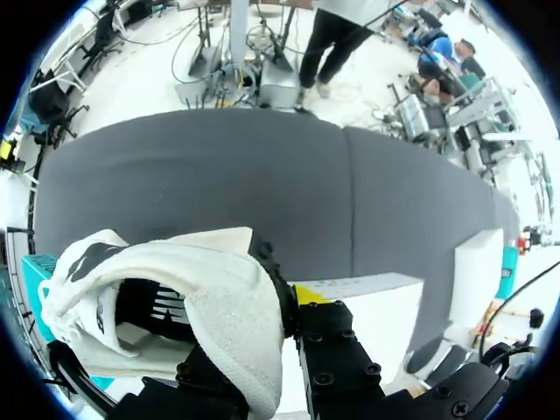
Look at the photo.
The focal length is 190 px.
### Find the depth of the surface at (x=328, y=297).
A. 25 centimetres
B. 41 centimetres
A

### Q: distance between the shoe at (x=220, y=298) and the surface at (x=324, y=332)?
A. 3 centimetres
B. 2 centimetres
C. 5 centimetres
C

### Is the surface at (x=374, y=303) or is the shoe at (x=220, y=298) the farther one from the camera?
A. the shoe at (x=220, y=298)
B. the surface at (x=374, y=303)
B

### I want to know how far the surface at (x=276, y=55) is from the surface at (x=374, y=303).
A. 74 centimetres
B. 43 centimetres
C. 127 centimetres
C

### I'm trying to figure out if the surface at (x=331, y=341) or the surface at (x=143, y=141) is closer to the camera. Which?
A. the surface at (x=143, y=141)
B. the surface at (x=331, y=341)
B

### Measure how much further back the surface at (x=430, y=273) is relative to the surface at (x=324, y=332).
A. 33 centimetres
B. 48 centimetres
A

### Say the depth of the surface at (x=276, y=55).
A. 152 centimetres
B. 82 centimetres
B

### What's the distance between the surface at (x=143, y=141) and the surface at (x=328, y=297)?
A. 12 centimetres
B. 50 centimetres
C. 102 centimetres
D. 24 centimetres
B

